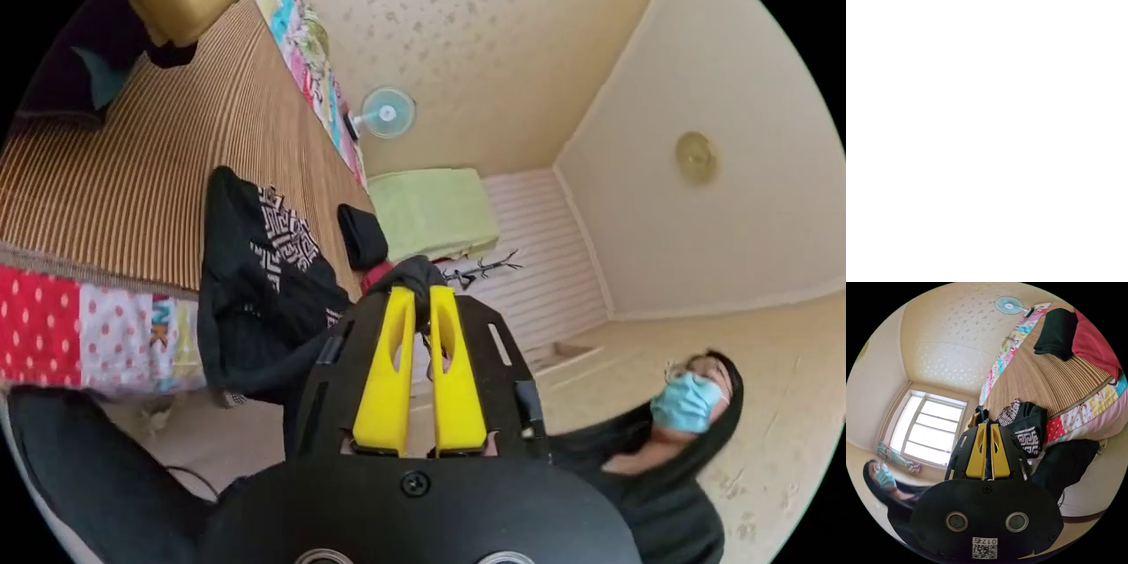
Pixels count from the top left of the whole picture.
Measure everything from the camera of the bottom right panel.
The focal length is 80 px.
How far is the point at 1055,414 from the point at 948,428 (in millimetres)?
2389

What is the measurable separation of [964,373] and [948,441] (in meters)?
1.840

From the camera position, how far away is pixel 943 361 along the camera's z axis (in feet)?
4.772

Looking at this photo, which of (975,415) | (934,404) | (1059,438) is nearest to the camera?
(1059,438)

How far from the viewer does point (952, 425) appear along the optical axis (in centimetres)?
228.6

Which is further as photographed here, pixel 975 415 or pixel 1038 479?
pixel 975 415

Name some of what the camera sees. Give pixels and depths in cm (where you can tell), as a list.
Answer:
- window (928, 435)
- shirt (1029, 423): 36.4 cm
- patchwork quilt (1095, 405)

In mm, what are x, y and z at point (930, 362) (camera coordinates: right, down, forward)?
(-1434, -1595, 1416)

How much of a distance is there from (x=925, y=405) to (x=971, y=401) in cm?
150.3

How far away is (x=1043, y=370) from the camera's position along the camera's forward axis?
343 millimetres

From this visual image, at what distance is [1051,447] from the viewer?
0.282 meters

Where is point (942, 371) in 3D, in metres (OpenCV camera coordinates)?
(-1.155, -1.431, 1.704)

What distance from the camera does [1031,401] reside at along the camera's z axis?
0.410 metres

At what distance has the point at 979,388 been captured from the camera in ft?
7.362

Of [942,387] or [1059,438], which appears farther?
[942,387]

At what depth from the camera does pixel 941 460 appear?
1.829 metres

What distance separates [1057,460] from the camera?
216mm

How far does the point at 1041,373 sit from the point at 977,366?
1754 millimetres
